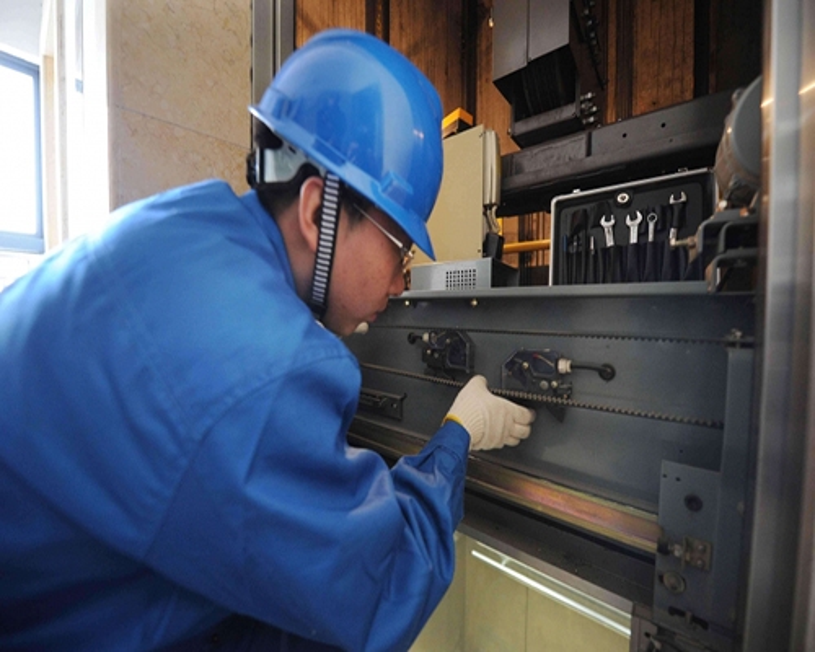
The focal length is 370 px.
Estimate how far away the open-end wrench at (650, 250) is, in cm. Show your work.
Edge pixels: (650, 210), (650, 281)
Physical size across the view ≈ 19.5 cm
Apparent size = 281 − 210 = 71 px
Depth = focal length × physical size ÷ apparent size = 370 × 19.5 ÷ 71 = 101.6 cm
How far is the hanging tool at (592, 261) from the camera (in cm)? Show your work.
Edge pixels: (592, 234), (592, 283)
Physical size across the view ≈ 14.7 cm
Apparent size = 283 − 234 = 49 px
Depth = focal length × physical size ÷ apparent size = 370 × 14.7 ÷ 49 = 111.0 cm
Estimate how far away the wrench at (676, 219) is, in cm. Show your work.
Edge pixels: (679, 194), (679, 246)
Physical size across the view ≈ 13.8 cm
Apparent size = 246 − 194 = 52 px
Depth = focal length × physical size ÷ apparent size = 370 × 13.8 ÷ 52 = 98.2 cm
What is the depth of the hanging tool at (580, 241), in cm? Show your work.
Edge pixels: (579, 209), (579, 283)
Physical size across the view ≈ 22.7 cm
Apparent size = 283 − 209 = 74 px
Depth = focal length × physical size ÷ apparent size = 370 × 22.7 ÷ 74 = 113.5 cm
